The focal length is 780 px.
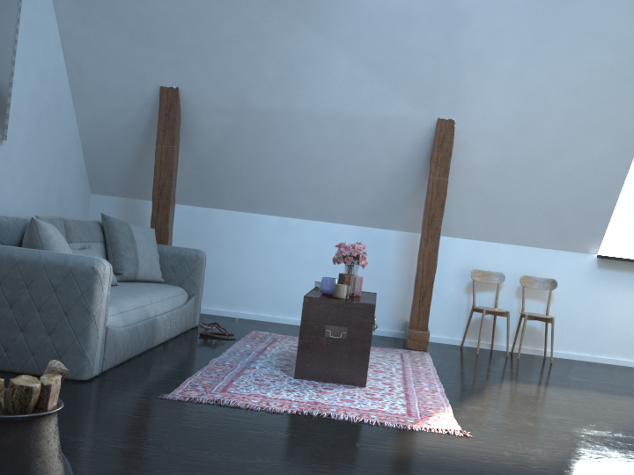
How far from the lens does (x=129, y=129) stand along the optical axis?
6647mm

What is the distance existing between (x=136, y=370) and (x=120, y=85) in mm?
2894

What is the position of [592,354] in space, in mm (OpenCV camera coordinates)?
(2447, 1045, 6811)

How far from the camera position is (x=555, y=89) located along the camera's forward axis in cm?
582

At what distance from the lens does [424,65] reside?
586 centimetres

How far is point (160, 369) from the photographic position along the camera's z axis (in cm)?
441

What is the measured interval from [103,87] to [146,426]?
3.87 meters

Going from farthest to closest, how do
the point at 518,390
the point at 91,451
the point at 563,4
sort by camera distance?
the point at 563,4, the point at 518,390, the point at 91,451

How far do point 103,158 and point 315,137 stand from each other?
190cm

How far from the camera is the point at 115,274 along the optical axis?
5628mm

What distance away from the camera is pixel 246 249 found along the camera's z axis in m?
7.06

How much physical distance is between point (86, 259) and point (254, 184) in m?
3.02

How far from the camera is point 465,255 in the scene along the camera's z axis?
22.6 feet

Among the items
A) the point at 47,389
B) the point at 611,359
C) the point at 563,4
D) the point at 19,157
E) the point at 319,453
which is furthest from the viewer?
the point at 611,359

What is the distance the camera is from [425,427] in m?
3.72

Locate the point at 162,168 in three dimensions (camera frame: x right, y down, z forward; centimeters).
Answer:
(-125, -56, 642)

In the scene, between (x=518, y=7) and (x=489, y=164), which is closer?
(x=518, y=7)

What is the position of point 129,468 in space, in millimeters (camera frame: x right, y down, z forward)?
(-642, 792, 2701)

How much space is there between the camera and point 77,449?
285cm

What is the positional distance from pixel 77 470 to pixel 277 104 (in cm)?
411

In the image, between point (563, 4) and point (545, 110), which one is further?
point (545, 110)

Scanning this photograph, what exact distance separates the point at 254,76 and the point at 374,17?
1.08 meters

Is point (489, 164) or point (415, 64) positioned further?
point (489, 164)
